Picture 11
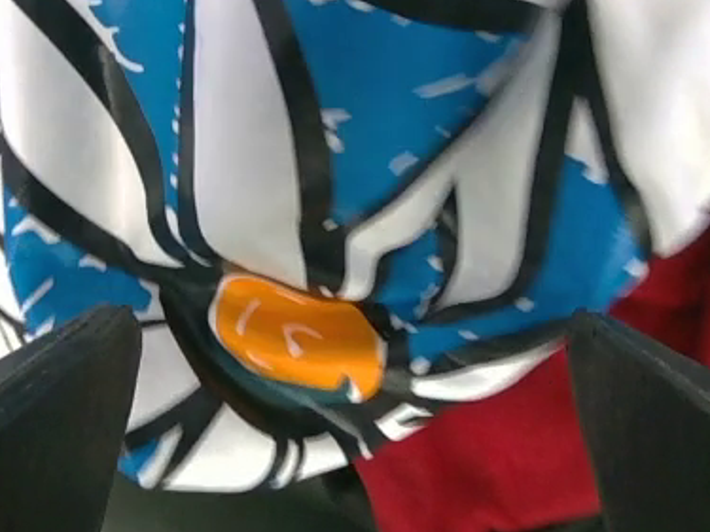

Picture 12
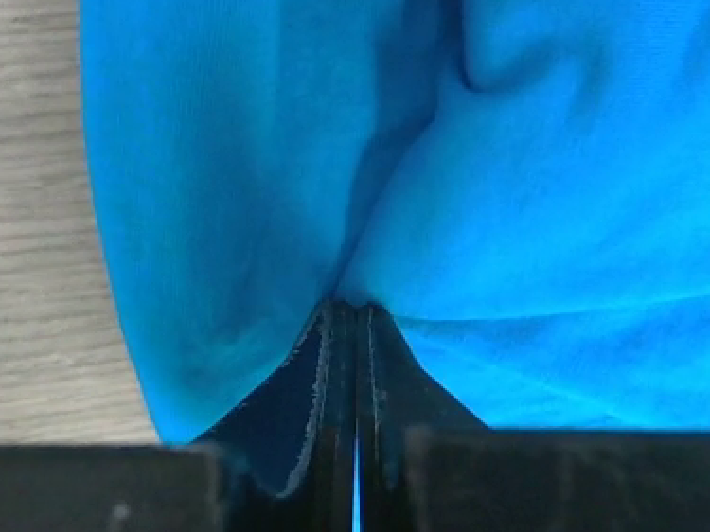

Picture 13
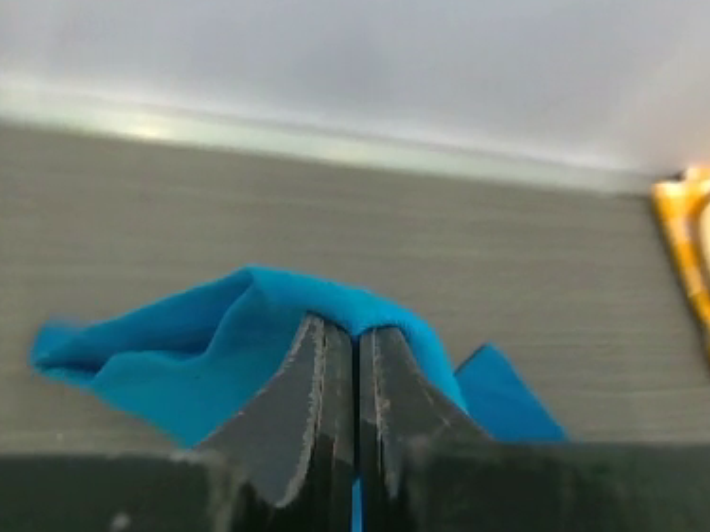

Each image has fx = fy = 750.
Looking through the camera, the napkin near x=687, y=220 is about 0.745 metres away.
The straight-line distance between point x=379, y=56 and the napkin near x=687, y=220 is 0.385 metres.
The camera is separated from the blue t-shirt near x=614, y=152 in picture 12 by 0.132 metres.
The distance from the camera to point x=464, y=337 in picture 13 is 0.619 metres.
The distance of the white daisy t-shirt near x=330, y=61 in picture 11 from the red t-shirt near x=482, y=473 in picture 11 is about 0.137 metres.
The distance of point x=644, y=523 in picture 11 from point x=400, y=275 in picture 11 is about 0.076 metres.
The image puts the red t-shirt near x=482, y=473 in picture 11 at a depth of 0.223 metres.
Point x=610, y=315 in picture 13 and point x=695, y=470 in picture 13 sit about 0.690 metres from each other.
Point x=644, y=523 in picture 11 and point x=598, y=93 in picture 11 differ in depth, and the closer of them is point x=644, y=523 in picture 11.
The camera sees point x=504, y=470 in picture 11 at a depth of 0.221 metres.
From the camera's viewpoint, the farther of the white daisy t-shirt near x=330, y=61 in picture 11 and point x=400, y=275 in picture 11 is point x=400, y=275 in picture 11.
